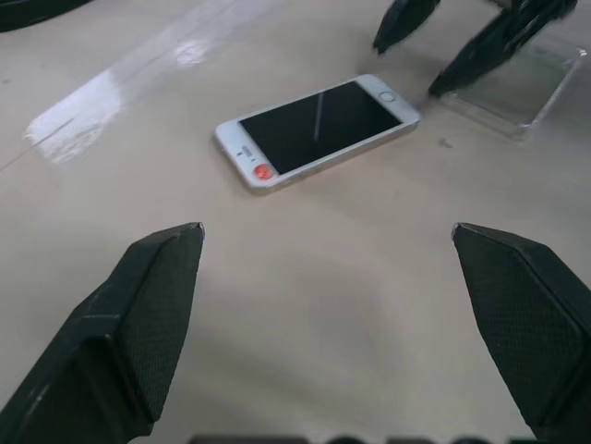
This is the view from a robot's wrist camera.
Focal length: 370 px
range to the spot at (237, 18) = 296 millimetres
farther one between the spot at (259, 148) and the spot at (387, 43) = the spot at (387, 43)
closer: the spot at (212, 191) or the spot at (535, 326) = the spot at (535, 326)
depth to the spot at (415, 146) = 215 millimetres
